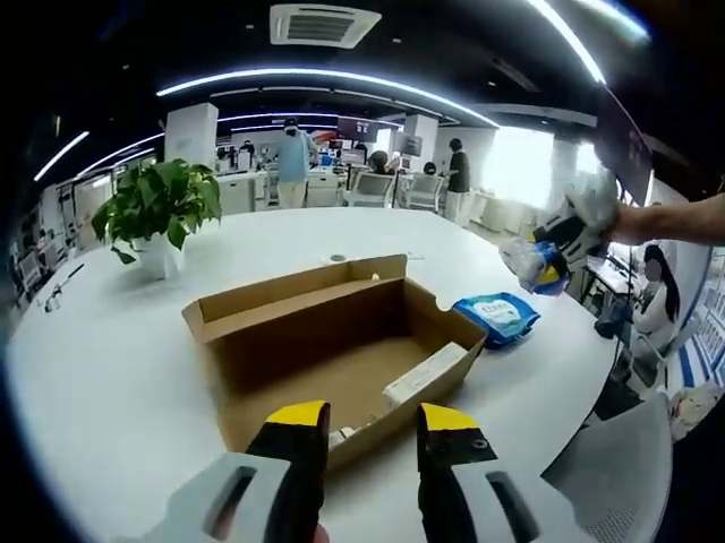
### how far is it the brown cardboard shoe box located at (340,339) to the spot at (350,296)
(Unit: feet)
Estimated: 0.2 ft.

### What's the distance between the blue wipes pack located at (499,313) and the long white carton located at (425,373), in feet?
The distance is about 0.8 ft.

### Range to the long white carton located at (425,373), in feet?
0.8 ft, roughly.

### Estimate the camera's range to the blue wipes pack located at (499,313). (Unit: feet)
About 1.3 ft.

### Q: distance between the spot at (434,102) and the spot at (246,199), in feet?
It comes to 12.7 ft.

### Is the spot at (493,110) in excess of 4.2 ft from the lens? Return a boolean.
true

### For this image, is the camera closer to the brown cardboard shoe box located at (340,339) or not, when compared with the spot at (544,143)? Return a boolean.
true

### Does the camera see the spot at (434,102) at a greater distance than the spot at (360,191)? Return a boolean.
true

